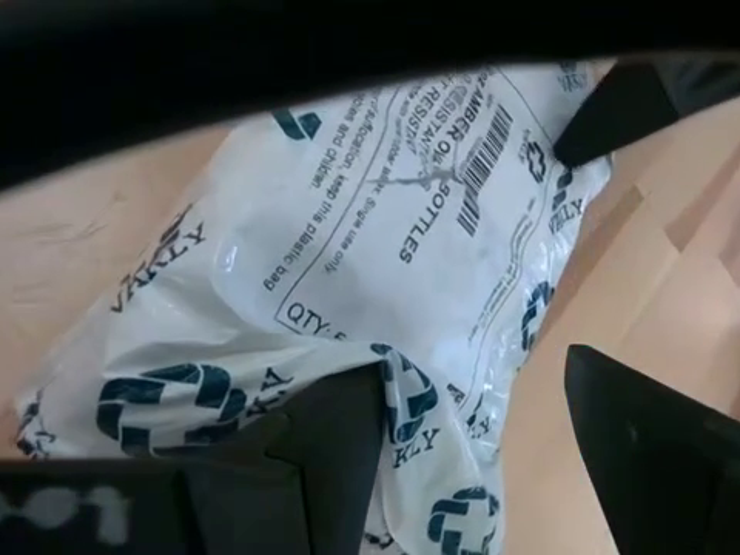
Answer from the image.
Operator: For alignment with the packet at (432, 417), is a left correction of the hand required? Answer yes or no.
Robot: yes
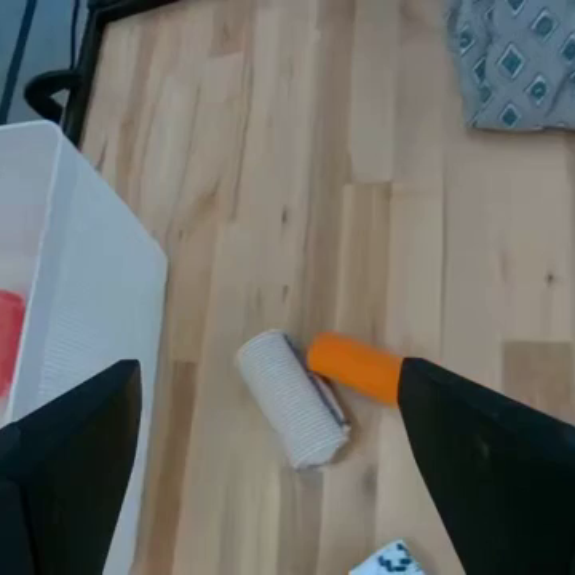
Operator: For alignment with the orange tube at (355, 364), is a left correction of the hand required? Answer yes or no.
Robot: no
